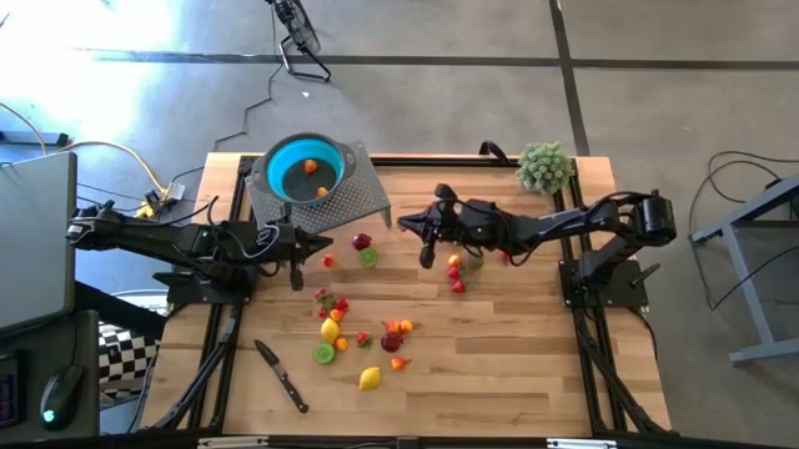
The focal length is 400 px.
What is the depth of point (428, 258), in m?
0.810
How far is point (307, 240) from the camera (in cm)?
82.9
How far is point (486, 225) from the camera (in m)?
0.743
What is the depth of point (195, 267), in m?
0.887
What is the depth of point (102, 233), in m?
0.737
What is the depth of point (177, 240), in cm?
75.3
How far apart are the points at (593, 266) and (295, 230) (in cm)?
66.2
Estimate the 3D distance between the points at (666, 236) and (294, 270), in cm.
67.0
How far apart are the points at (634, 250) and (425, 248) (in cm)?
40.8
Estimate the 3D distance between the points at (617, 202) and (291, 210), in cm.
61.8
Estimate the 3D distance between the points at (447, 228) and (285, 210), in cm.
33.4
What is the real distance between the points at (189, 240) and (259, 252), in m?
0.129
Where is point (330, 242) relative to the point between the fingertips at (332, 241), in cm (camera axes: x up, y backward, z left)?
-0.2, 1.0, 0.4
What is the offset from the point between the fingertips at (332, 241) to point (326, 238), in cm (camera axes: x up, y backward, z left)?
0.6, 1.0, 1.2
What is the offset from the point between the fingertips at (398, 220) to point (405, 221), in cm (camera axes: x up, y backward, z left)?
-0.3, 1.4, -1.4
